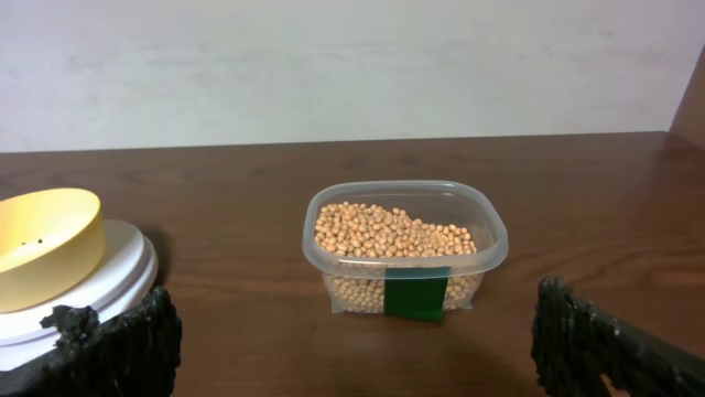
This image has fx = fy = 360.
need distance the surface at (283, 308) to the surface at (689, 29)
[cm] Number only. 68.5
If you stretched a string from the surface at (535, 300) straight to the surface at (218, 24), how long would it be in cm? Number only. 52.2
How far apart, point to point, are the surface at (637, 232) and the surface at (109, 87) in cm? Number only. 73.5
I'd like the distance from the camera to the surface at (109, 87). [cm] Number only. 55.2
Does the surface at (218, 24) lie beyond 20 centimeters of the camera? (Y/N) Y
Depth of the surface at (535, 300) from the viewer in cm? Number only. 30.6
